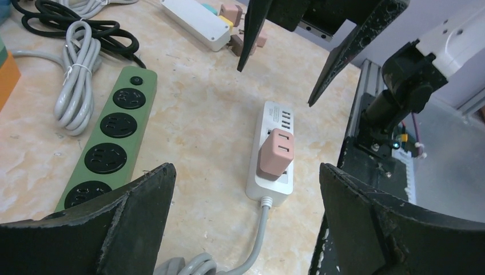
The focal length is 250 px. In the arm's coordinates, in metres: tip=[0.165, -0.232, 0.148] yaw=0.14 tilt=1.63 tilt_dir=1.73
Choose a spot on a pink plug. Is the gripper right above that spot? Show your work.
Pink plug: pixel (277, 154)
Spot straight below the gripper: (209, 249)
Offset right in the image ≈ 0.049 m
Offset up in the image ≈ 0.075 m
Image right, in the arm's axes = (cos(yaw), sin(yaw)) = (cos(0.14), sin(0.14)) = (0.990, 0.140)
Image up, in the arm's axes = (-sin(yaw), cos(yaw)) = (-0.140, 0.990)
Move = offset right × image right + offset up × image up = 0.049 × (0.990, 0.140) + 0.075 × (-0.140, 0.990) = (0.038, 0.081) m
New position = tip + move = (0.165, -0.232) + (0.038, 0.081) = (0.203, -0.151) m
Distance to move = √(0.038² + 0.081²) = 0.089 m
Lined up (within 0.02 m)? 0.089 ≥ 0.02, so no
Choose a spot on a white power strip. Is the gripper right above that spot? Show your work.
White power strip: pixel (194, 17)
Spot straight below the gripper: (209, 249)
Offset right in the image ≈ -0.082 m
Offset up in the image ≈ 0.404 m
Image right, in the arm's axes = (cos(yaw), sin(yaw)) = (cos(0.14), sin(0.14)) = (0.990, 0.140)
Image up, in the arm's axes = (-sin(yaw), cos(yaw)) = (-0.140, 0.990)
Move = offset right × image right + offset up × image up = -0.082 × (0.990, 0.140) + 0.404 × (-0.140, 0.990) = (-0.138, 0.388) m
New position = tip + move = (0.165, -0.232) + (-0.138, 0.388) = (0.027, 0.156) m
Distance to move = √((-0.138)² + 0.388²) = 0.412 m
Lined up (within 0.02 m)? 0.412 ≥ 0.02, so no
